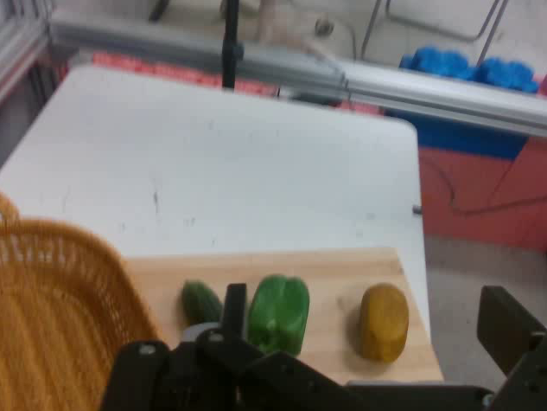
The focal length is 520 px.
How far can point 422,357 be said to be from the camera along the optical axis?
587 mm

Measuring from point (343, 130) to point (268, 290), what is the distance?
0.399 metres

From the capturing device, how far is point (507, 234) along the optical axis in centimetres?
146.5

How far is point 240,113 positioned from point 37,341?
0.473m

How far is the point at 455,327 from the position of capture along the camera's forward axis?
127.3 cm

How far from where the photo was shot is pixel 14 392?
50.0 cm

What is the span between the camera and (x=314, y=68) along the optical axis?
0.973 m

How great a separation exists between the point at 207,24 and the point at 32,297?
5.159 ft

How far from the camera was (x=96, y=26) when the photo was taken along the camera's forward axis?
95.6 centimetres

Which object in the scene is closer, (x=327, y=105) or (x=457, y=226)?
(x=327, y=105)

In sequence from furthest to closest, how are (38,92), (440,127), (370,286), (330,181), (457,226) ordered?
1. (457,226)
2. (440,127)
3. (38,92)
4. (330,181)
5. (370,286)

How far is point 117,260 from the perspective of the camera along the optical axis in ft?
1.748

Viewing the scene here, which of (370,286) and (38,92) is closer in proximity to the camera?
(370,286)

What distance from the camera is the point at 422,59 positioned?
4.459 feet

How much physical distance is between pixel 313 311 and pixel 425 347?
0.433 ft

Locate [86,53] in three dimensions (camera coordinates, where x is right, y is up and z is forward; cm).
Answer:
(-34.8, 28.5, 98.5)

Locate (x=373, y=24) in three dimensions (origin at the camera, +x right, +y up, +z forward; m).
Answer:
(0.371, 0.670, 1.949)

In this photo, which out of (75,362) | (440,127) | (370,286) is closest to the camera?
(75,362)

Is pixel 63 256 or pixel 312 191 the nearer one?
pixel 63 256

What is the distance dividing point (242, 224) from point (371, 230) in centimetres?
17.8

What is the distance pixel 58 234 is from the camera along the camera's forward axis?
0.560 metres

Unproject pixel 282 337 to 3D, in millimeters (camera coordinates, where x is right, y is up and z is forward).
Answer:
(9, -133, 524)

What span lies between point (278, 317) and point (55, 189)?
368 mm
